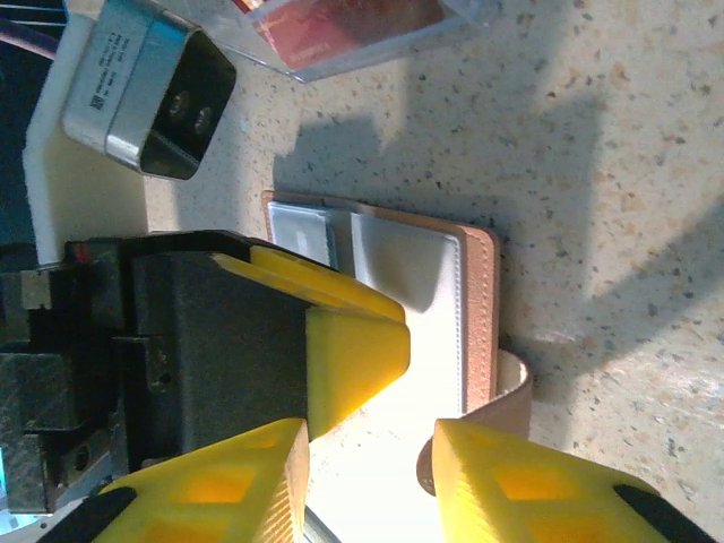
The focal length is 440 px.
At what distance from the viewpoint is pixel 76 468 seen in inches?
4.35

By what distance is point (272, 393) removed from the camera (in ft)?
0.366

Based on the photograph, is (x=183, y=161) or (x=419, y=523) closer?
(x=183, y=161)

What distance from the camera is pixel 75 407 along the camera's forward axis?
102 millimetres

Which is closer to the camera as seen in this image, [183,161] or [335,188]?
[183,161]

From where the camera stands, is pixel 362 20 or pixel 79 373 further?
pixel 362 20

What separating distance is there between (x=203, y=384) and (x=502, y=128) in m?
0.108

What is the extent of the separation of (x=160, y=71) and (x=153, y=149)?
0.021 meters

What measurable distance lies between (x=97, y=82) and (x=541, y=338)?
0.482 feet

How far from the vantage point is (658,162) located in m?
0.099

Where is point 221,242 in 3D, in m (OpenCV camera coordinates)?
(-0.051, -0.012, 0.159)

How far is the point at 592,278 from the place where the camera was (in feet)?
0.390

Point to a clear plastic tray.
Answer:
[373,51]

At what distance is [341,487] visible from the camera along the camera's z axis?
28.4cm

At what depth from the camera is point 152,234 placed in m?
0.131

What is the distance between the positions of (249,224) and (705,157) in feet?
0.800

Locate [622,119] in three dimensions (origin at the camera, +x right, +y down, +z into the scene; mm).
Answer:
(61, -37, 103)

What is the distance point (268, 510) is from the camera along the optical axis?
61 millimetres
